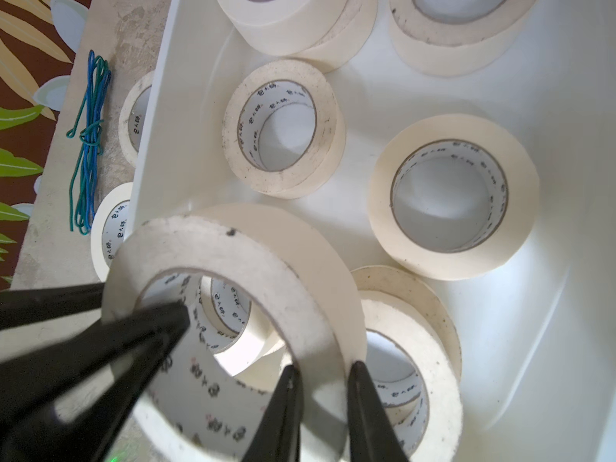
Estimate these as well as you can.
deeper object, the surface at (598, 266) vs the surface at (391, 414): the surface at (391, 414)
depth of the surface at (435, 188): 22.3 cm
Euclidean distance the surface at (500, 141) to the surface at (391, 414): 20.3 cm
straight-line distance the surface at (598, 280) to the surface at (501, 33): 17.0 cm
farther item, the surface at (598, 280) vs the surface at (501, 33): the surface at (501, 33)
the surface at (392, 82) camera distance: 24.3 cm
the surface at (500, 141) distance from viewpoint: 17.7 cm
